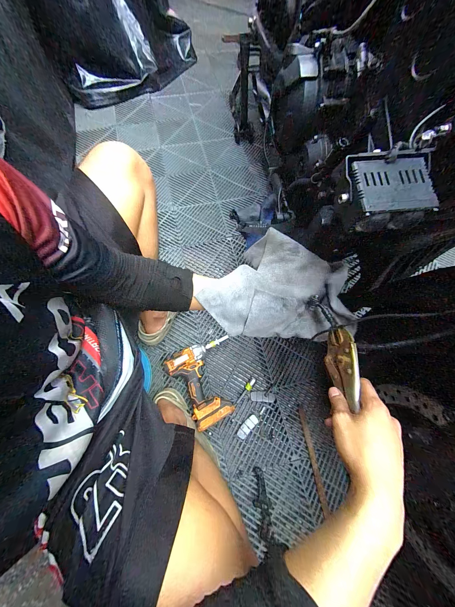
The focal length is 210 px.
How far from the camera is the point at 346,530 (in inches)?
7.35

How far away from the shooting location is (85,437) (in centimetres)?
22.9

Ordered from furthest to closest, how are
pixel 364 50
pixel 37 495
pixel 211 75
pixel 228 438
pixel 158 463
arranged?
1. pixel 211 75
2. pixel 228 438
3. pixel 364 50
4. pixel 158 463
5. pixel 37 495

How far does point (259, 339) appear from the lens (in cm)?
70.3

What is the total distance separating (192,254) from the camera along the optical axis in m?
0.81

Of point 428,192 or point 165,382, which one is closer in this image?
point 428,192

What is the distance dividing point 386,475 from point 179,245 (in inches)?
31.97

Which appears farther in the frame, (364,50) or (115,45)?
(115,45)

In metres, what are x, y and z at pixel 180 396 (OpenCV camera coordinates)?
(-0.141, 0.278, 0.627)

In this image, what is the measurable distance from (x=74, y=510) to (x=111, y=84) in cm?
154.2

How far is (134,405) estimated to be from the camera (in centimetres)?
35.8

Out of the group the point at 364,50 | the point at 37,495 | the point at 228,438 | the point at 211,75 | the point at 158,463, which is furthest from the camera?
the point at 211,75

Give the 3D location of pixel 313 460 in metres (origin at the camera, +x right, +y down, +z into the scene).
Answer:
(0.244, 0.447, 0.595)

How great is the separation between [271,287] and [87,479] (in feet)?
1.27

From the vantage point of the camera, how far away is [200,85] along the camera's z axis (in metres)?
1.11

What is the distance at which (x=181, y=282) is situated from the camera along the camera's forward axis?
1.253ft

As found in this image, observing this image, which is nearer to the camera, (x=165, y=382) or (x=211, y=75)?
(x=165, y=382)

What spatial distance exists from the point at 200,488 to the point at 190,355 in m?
0.35

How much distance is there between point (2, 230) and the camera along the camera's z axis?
180 mm

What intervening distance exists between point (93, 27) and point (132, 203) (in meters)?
1.22

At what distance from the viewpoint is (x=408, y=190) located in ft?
0.61

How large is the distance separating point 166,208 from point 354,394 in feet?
2.91

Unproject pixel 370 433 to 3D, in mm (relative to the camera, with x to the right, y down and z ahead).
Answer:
(162, 148, 237)
